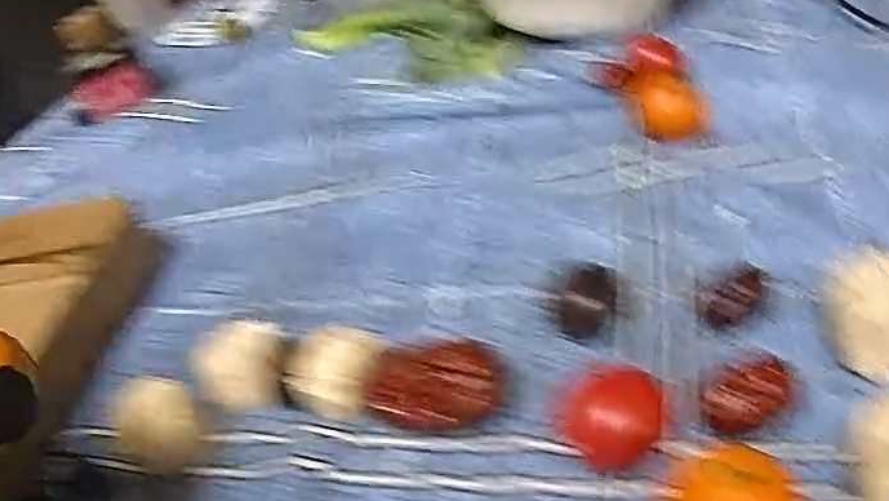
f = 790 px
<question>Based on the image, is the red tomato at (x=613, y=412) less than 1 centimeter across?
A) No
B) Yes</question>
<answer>A) No</answer>
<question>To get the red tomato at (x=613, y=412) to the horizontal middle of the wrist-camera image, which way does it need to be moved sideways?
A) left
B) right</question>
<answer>A) left</answer>
